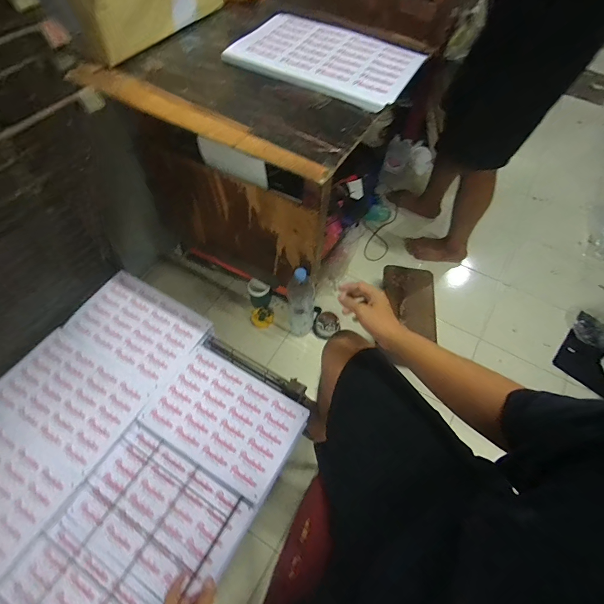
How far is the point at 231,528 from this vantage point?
69.9cm

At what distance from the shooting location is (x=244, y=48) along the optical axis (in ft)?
2.242

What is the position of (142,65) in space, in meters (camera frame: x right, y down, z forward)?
(-0.301, -0.446, 0.656)

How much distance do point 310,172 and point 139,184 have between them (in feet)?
2.620

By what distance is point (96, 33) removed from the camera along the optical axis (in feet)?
1.955

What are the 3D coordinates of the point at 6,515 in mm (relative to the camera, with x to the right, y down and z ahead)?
(-572, 412, 674)

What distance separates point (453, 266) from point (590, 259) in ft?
2.086

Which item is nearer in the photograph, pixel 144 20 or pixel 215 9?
pixel 144 20

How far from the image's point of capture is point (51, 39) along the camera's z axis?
1.212ft

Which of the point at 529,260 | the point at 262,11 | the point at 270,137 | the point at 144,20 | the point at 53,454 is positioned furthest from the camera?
the point at 529,260

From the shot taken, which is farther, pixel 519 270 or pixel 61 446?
pixel 519 270

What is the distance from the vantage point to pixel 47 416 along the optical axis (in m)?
0.774

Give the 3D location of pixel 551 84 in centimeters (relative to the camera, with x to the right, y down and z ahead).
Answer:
(69.0, -60.1, 96.2)

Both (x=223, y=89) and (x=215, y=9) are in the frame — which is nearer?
(x=223, y=89)

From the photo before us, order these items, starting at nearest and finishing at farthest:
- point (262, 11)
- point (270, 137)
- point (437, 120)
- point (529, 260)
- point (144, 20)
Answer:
point (270, 137) < point (144, 20) < point (262, 11) < point (529, 260) < point (437, 120)

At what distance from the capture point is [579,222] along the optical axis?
1570mm

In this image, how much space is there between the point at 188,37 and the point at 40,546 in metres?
1.046

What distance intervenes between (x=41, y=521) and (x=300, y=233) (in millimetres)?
825

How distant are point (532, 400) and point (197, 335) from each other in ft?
2.390

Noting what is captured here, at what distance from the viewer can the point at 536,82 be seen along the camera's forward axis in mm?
969

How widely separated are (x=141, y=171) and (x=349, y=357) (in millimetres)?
860

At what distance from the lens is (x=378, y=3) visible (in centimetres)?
78.2

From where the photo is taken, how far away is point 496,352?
126.3 centimetres
